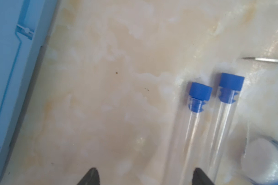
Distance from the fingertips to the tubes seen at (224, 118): 3.2 in.
